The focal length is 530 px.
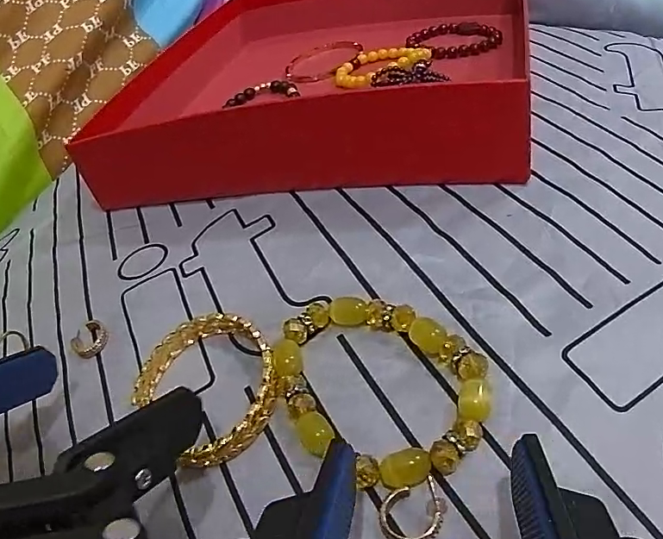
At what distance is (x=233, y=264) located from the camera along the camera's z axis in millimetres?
230

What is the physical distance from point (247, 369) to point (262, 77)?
10.34 inches

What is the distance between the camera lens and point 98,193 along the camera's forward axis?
0.290 m

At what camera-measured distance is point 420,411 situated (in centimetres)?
15.7

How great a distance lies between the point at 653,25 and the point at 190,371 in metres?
0.374

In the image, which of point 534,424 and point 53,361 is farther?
point 53,361

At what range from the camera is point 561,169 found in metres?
0.222

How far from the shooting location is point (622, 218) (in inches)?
7.53

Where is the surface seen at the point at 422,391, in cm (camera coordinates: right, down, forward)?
(2.8, 3.8, 16.2)

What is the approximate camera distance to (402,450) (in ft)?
0.479

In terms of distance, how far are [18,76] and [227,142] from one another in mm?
245

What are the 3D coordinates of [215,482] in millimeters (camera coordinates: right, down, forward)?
(-39, 66, 158)

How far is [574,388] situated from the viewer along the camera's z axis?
0.480 ft

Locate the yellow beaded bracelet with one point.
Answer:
[386, 382]

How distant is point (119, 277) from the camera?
0.247m

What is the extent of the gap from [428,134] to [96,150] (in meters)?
0.174

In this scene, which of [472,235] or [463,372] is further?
[472,235]

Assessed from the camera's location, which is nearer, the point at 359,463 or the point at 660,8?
the point at 359,463

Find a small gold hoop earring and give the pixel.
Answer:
(411, 515)
